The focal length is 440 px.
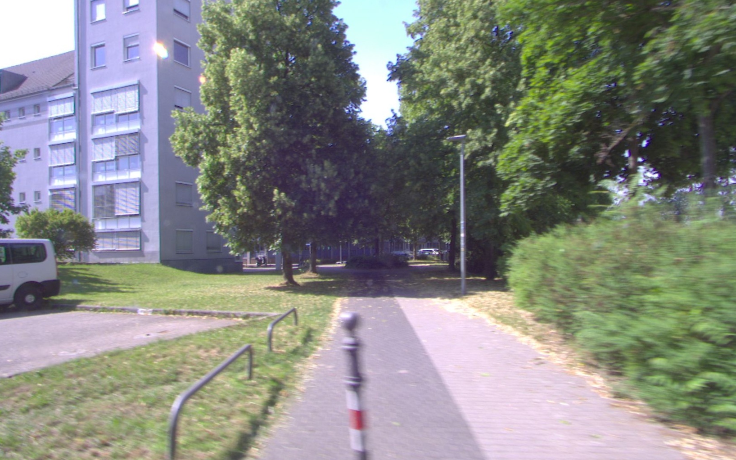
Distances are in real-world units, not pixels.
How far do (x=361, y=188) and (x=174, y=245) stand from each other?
17831mm

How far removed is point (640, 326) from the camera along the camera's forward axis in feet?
14.7

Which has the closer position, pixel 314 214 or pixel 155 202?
pixel 314 214

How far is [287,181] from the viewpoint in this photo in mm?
15061

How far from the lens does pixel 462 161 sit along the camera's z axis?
43.0 feet

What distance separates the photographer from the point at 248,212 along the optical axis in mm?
14759

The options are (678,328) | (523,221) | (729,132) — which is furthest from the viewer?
(523,221)

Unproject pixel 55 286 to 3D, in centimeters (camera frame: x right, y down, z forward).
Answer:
(-903, 156, 1245)

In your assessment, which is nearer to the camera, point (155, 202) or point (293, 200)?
point (293, 200)

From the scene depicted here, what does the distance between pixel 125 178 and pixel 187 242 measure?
5.67 m

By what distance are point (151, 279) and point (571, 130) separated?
1886 centimetres

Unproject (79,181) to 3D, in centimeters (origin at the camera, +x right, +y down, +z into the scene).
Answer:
(-2022, -324, 3045)

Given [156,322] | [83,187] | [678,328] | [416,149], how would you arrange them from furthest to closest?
[83,187] > [416,149] > [156,322] > [678,328]

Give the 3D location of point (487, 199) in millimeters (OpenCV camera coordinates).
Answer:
(4032, -1002, 15091)

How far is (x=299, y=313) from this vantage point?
9.31 m

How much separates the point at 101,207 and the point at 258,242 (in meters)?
18.2

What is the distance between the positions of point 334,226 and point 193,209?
1823 centimetres

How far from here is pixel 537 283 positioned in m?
6.93

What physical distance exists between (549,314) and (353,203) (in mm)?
10109

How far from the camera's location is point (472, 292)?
1390 cm

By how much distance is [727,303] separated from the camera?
354 cm

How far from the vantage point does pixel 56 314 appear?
1042cm

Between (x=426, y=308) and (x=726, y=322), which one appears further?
(x=426, y=308)
